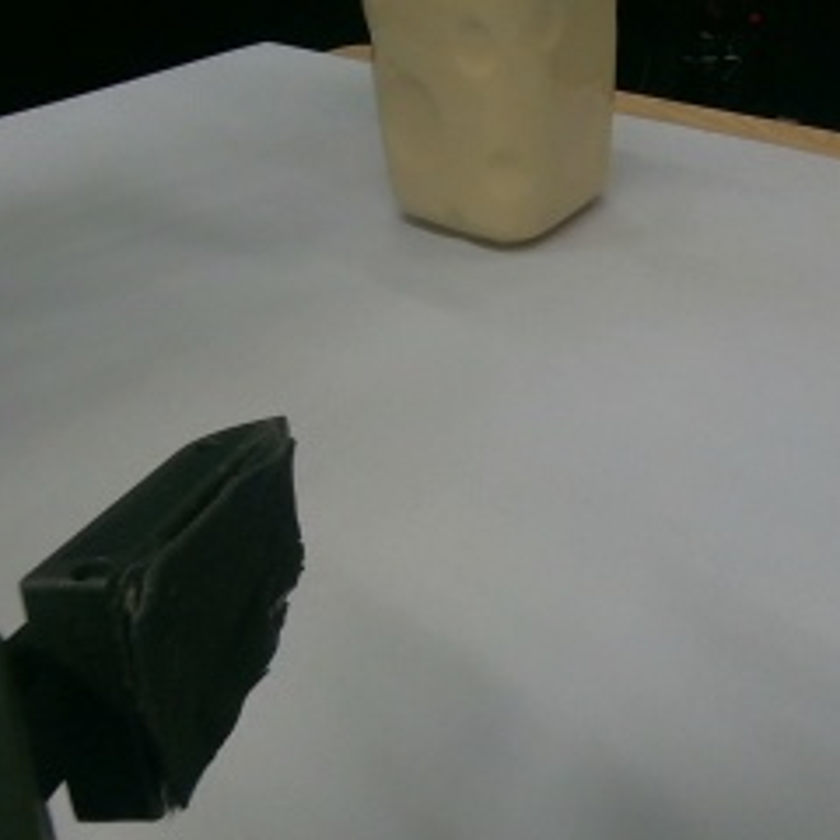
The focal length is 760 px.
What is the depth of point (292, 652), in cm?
17.9
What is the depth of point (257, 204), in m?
0.373
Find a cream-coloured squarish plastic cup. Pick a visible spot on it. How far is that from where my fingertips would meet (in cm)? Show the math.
Where the fingertips would meet: at (591, 463), depth ≈ 11.2 cm
Cream-coloured squarish plastic cup: at (491, 68), depth ≈ 27.5 cm
Forward = object depth − fingertip depth = 27.5 − 11.2 = 16.3 cm
Right of the fingertips ≈ -2.3 cm
Down from the fingertips ≈ -13.4 cm
Total distance = √(forward² + right² + down²) = √(16.3² + (-2.3)² + (-13.4)²) = 21.2 cm
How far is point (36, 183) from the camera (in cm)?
40.6
